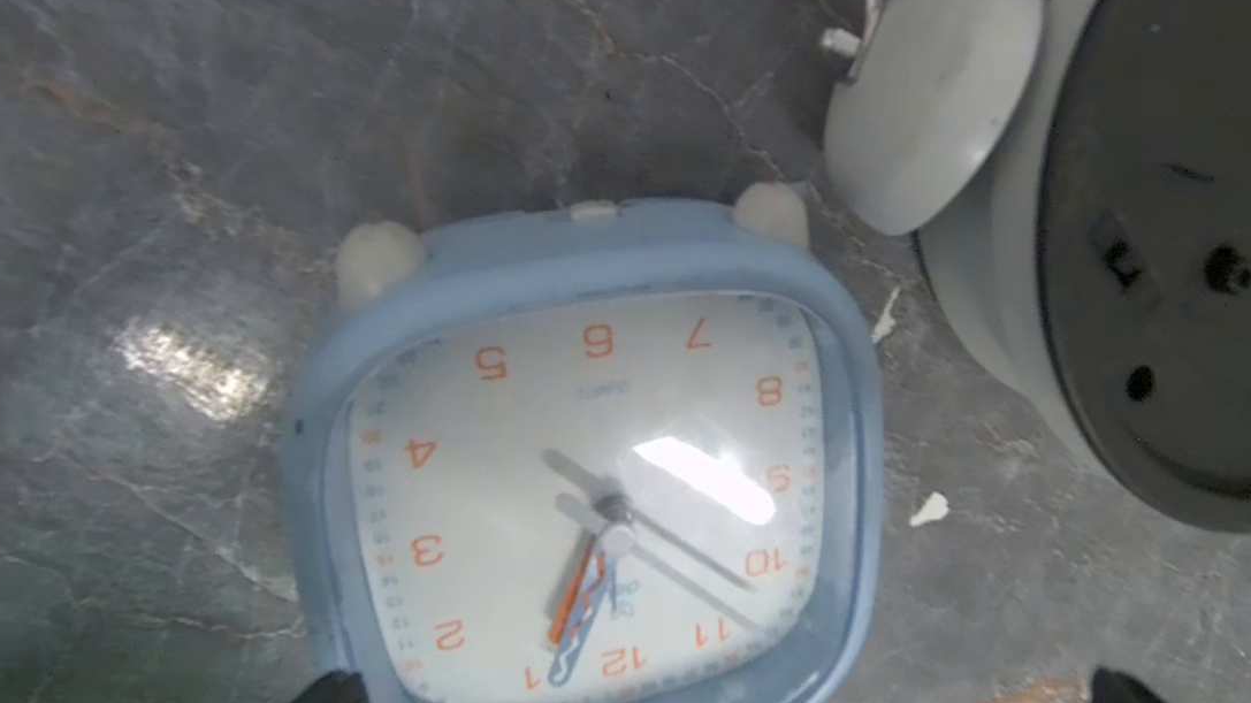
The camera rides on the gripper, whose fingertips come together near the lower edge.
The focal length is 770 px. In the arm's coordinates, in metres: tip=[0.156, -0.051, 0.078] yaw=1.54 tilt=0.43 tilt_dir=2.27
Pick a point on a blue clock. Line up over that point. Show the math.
Blue clock: pixel (587, 511)
Going straight down, the gripper lands at: (664, 551)
Error right in the image ≈ -0.012 m
Error up in the image ≈ 0.010 m
Image right, in the arm's axes = (cos(yaw), sin(yaw)) = (cos(1.54), sin(1.54)) = (0.031, 1.000)
Image up, in the arm's axes = (-sin(yaw), cos(yaw)) = (-1.000, 0.031)
Move = error right * image right + error up * image up = -0.012 * (0.031, 1.000) + 0.010 * (-1.000, 0.031) = (-0.010, -0.012) m
New position = tip + move = (0.156, -0.051) + (-0.010, -0.012) = (0.146, -0.063) m
Distance to move = sqrt((-0.010)^2 + (-0.012)^2) = 0.016 m
Already lined up (within 0.02 m)? 0.016 < 0.02, so yes
